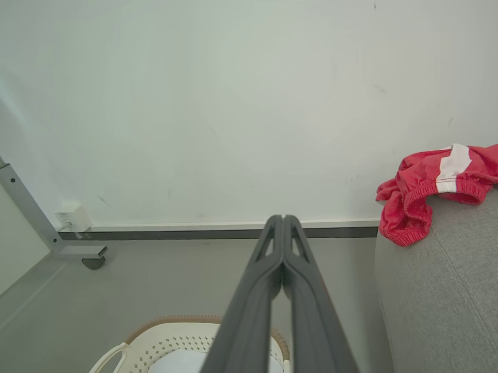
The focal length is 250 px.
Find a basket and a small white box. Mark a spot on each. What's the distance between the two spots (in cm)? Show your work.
Basket: at (173, 333), depth ≈ 48.8 cm
Small white box: at (73, 218), depth ≈ 89.2 cm
Difference in the image plane ≈ 57.8 cm
Depth difference = 89.2 − 48.8 = 40.4 cm
Total distance = √(difference in the image plane² + depth difference²) = √(57.8² + 40.4²) = 70.5 cm
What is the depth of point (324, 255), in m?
0.78
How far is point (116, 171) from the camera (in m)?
0.81
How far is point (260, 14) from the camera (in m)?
0.53
